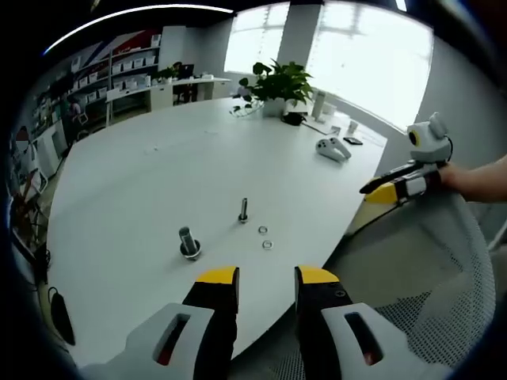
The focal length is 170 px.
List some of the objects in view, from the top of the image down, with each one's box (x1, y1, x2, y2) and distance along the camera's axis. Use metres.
1. green potted plant: [231, 60, 312, 117]; 0.772 m
2. white desk: [106, 78, 231, 127]; 1.988 m
3. white desk: [48, 99, 386, 367]; 0.312 m
4. white game controller: [315, 138, 352, 162]; 0.613 m
5. small metal screw: [238, 198, 248, 224]; 0.326 m

